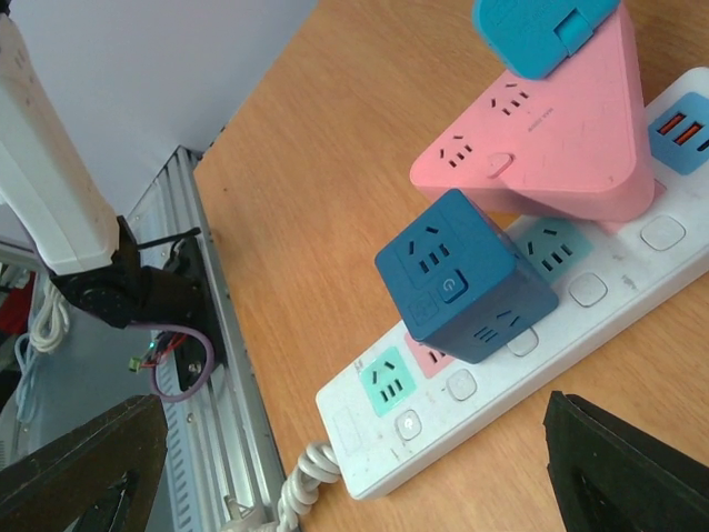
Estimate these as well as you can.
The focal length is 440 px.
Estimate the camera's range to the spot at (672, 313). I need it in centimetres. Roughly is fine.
Somewhere near 22 cm.

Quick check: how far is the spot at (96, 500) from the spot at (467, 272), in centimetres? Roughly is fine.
Approximately 16 cm.

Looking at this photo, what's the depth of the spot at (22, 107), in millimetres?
282 mm from the camera.

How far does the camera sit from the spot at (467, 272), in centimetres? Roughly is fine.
I'd say 20 cm.

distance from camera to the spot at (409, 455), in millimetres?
252 mm from the camera.

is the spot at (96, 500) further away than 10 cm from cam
no

